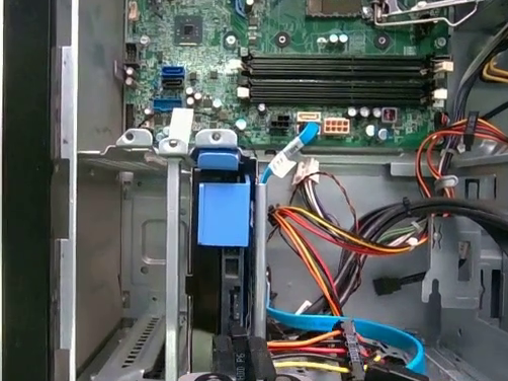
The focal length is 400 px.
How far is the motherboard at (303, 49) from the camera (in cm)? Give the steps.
True span ≈ 24.3 cm
Edges: (127, 48), (447, 50)
Span in the image = √((447 - 127)² + (50 - 48)²) = 320 px
Distance from the camera = focal length · true span / span in the image = 400 · 24.3 / 320 = 30.4 cm
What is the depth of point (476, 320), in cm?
26.4
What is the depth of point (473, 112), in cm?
27.3
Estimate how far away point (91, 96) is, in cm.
25.0
